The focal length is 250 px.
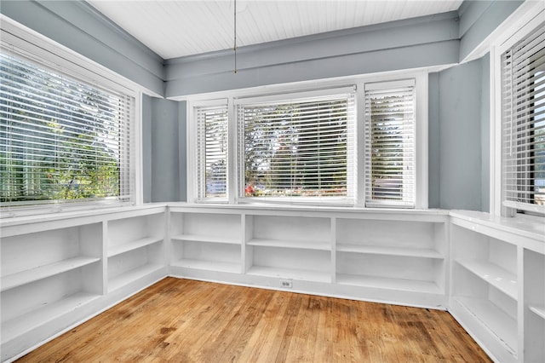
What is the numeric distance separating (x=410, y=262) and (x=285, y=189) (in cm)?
167

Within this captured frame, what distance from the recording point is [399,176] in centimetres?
277

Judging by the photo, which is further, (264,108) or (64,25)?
(264,108)

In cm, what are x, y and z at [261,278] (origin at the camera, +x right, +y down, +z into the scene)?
(-14, 118, 299)

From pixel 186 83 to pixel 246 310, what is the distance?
9.80 feet

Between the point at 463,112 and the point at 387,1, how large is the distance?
1.33 m

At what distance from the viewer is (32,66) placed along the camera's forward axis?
2100 millimetres

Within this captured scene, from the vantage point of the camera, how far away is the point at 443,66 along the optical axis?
2531mm

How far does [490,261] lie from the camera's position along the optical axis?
2.24m

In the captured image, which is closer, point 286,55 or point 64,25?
point 64,25

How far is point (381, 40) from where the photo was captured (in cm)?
267

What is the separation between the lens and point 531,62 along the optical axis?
1859 millimetres

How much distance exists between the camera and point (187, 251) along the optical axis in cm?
360

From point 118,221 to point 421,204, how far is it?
139 inches

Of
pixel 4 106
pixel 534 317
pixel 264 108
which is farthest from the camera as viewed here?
pixel 264 108

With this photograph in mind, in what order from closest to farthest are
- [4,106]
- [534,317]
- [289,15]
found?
[534,317], [4,106], [289,15]

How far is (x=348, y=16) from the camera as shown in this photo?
2553mm

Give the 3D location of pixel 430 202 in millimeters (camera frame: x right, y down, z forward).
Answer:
(1719, 227, 2672)

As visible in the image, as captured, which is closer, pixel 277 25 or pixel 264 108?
pixel 277 25

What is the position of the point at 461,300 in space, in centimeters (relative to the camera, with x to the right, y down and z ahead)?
(176, 111, 230)

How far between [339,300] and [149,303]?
2043 millimetres

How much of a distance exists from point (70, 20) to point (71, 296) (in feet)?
8.58

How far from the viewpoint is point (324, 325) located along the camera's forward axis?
219 cm
